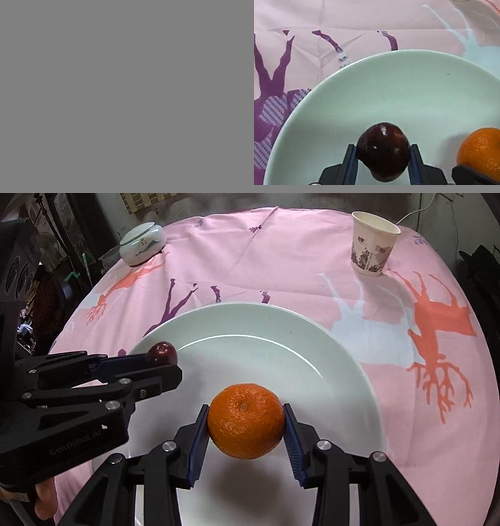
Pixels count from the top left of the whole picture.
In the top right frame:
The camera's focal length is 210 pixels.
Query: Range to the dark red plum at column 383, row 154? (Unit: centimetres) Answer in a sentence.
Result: The range from the camera to the dark red plum at column 383, row 154 is 10.8 cm.
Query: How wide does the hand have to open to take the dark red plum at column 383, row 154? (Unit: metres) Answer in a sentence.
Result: To fit around the dark red plum at column 383, row 154, the fingers should spread 0.027 m.
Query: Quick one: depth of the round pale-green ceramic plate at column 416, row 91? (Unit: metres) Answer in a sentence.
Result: The round pale-green ceramic plate at column 416, row 91 sits 0.185 m from the camera.
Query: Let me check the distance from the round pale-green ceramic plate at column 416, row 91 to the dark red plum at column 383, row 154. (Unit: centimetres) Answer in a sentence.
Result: As the crow flies, the round pale-green ceramic plate at column 416, row 91 to the dark red plum at column 383, row 154 is 9.0 cm.
